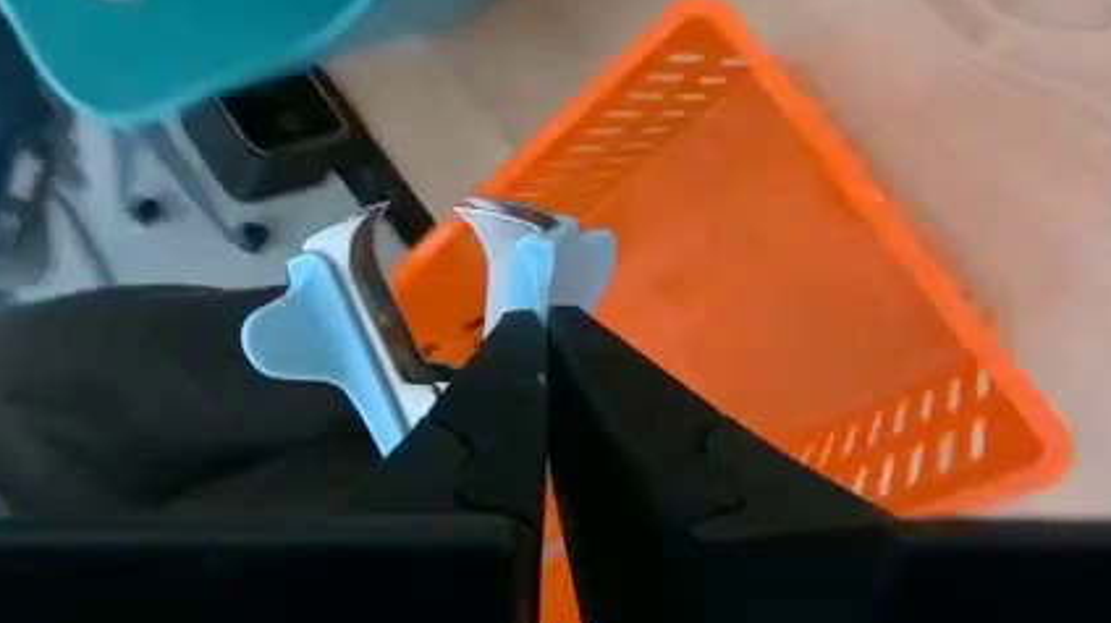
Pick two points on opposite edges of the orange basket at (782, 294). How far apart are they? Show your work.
Actual span ≈ 11.5 cm
Edge pixels: (591, 87), (989, 503)
Span in pixels = √((989 - 591)² + (503 - 87)²) = 576 px
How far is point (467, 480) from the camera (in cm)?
6.2
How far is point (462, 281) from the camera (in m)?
0.25
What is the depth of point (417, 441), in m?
0.07
